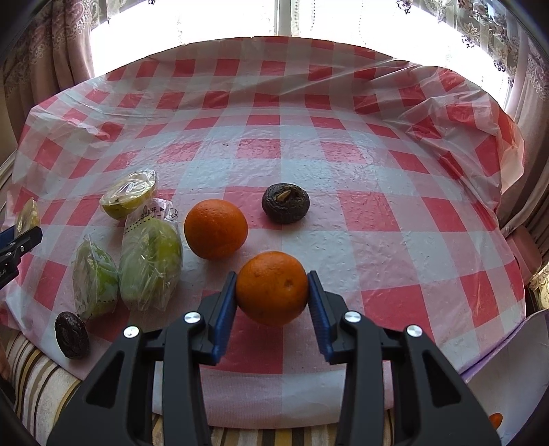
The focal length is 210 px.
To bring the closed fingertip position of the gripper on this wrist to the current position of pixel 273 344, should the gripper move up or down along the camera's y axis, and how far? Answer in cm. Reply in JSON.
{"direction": "down", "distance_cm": 3.7}

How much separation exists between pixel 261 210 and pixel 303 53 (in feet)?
1.51

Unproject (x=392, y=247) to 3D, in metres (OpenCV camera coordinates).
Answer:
(0.104, 0.019, 0.164)

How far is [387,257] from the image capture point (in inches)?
6.20

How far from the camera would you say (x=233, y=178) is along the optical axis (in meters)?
0.22

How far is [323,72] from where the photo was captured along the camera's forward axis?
39.5cm

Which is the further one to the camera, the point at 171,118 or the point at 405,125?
the point at 171,118

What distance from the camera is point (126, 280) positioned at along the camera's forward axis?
0.369 feet

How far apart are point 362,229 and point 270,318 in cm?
12.0

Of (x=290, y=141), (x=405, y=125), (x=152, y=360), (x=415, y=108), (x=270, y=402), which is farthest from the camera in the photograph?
(x=405, y=125)

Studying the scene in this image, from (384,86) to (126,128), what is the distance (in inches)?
22.69

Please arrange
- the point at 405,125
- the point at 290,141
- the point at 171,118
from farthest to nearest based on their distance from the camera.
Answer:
the point at 171,118
the point at 405,125
the point at 290,141

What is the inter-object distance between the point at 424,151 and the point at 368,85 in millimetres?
212

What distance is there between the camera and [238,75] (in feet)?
1.33

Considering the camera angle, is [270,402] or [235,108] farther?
[235,108]

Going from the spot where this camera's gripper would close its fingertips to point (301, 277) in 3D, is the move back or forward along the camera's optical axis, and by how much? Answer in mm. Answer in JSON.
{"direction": "back", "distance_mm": 21}

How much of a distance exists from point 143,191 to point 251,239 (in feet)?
0.36

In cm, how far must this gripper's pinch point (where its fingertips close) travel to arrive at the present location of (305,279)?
2.7

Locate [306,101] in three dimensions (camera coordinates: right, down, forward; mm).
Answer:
(75, -280, 412)

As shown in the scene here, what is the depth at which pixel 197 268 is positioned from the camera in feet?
0.50

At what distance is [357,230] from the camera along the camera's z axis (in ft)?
0.58

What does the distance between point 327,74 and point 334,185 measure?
0.37 m

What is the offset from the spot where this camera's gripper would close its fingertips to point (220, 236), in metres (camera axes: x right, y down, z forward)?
(-0.035, -0.030, 0.003)

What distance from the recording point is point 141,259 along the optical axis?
0.11 metres

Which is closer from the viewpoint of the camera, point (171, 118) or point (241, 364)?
point (241, 364)

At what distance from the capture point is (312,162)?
0.25m

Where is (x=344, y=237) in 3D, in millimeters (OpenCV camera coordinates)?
(60, 10, 172)
